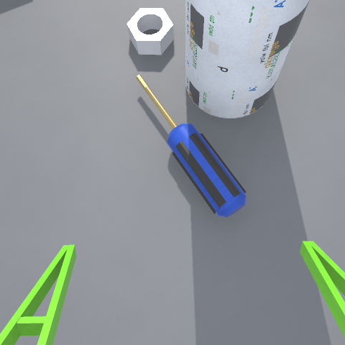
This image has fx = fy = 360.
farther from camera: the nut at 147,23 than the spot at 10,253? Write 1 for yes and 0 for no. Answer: 1
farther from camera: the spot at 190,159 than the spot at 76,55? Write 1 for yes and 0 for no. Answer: 0
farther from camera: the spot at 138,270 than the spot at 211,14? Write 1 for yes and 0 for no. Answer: 1
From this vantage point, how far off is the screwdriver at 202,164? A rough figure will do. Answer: It's about 188 mm away.
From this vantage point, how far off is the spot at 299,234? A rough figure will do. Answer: Estimated at 193 mm.
